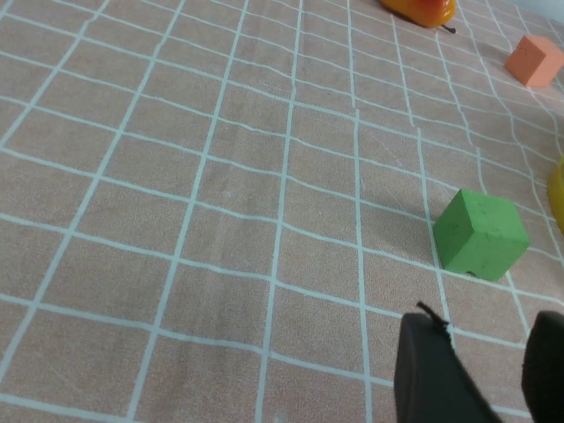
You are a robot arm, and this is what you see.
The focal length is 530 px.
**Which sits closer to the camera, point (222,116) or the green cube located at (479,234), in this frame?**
green cube located at (479,234)

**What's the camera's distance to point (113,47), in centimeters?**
34.9

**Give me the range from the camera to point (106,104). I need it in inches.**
12.1

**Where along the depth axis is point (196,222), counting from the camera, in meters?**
0.265

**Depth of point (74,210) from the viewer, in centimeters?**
24.7

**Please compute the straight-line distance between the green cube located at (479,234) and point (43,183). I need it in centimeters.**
21.8

